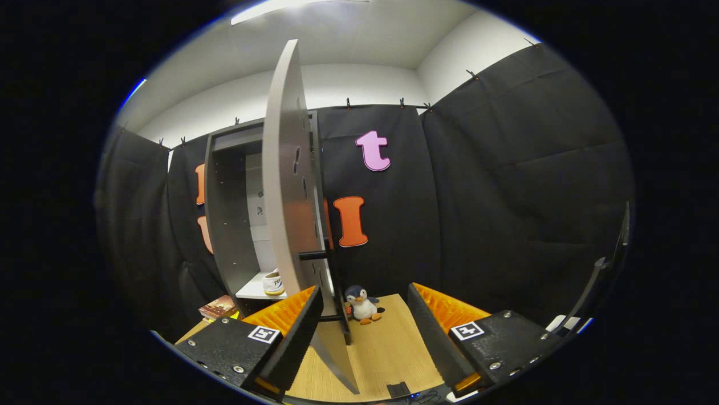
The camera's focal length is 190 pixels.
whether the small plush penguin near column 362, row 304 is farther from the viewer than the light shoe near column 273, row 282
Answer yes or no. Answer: yes
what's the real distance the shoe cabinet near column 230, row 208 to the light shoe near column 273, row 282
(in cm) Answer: approx. 33.1 cm
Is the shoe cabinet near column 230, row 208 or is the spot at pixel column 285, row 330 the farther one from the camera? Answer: the shoe cabinet near column 230, row 208
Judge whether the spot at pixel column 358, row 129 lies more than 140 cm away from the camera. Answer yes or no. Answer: no
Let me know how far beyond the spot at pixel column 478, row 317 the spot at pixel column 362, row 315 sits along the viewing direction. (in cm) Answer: approx. 61.4 cm
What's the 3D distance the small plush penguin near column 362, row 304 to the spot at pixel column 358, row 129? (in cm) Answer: approx. 106.7 cm
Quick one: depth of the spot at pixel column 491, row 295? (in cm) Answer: approx. 69.4 cm
